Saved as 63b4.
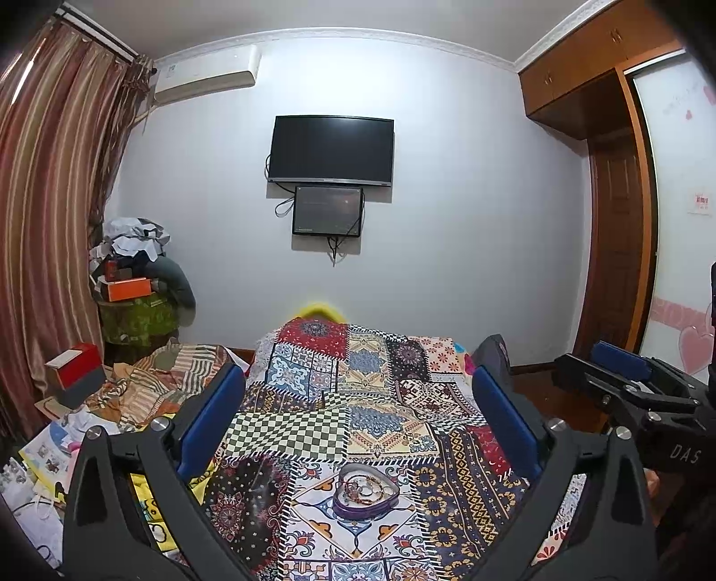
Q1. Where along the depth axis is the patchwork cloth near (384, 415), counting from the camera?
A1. approx. 54 cm

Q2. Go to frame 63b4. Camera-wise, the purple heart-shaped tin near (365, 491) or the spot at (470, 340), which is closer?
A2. the purple heart-shaped tin near (365, 491)

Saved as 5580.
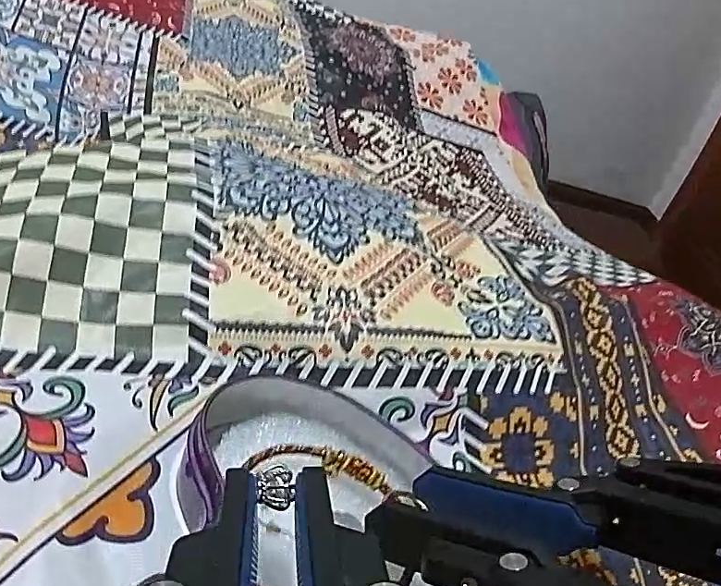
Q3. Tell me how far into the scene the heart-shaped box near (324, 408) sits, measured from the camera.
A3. approx. 18 cm

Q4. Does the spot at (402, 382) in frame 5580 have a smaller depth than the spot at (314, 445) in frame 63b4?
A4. yes

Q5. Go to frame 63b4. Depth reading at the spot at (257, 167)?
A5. approx. 150 cm

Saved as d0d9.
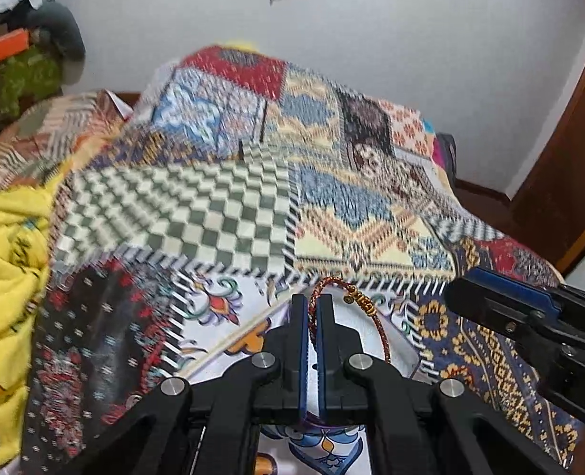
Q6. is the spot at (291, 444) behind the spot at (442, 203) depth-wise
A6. no

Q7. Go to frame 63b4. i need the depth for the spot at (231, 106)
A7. approx. 140 cm

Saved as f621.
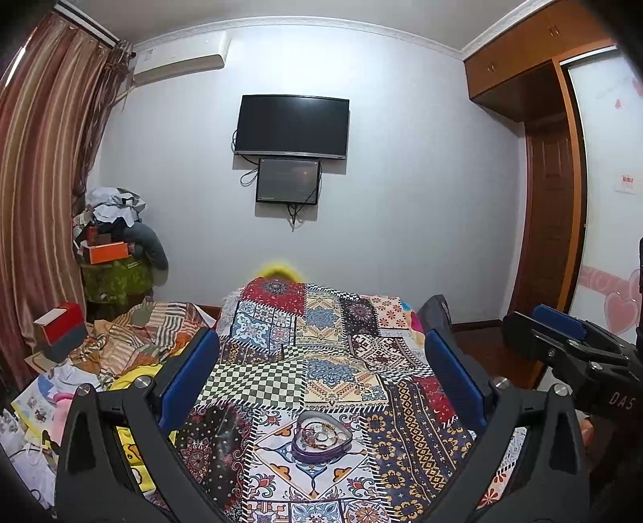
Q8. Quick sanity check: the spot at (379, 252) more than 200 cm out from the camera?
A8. no

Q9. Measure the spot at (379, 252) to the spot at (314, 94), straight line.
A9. approx. 120 cm

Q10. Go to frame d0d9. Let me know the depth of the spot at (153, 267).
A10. approx. 21 cm

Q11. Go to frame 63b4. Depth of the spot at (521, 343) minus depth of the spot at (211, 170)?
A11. approx. 34 cm

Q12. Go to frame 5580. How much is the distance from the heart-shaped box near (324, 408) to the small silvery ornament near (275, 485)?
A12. approx. 3 cm

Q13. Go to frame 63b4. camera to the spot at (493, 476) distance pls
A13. approx. 35 cm

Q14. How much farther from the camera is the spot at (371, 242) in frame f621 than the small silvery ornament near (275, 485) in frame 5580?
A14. 152 cm

